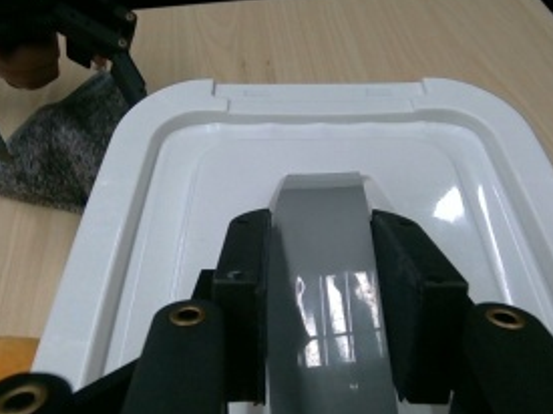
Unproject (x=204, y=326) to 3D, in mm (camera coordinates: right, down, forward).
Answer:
(-11, 18, 65)

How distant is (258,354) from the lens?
0.243 ft

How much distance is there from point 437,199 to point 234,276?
11.6 centimetres

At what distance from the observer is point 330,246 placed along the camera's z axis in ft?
0.306

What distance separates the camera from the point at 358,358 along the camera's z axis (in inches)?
3.15

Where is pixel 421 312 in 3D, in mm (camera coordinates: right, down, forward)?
(23, 17, 70)

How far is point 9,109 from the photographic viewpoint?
1.304 ft

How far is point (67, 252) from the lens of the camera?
0.307m

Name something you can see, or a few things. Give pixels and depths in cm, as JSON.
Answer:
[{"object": "white lid", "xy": [497, 222], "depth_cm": 15.5}]

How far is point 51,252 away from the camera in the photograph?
30.7cm

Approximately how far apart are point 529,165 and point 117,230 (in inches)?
5.82

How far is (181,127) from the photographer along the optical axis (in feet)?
0.585

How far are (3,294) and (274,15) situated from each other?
374 mm

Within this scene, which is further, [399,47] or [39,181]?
[399,47]

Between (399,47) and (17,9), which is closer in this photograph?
(17,9)

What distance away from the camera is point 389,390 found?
77 millimetres

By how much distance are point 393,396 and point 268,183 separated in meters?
0.101
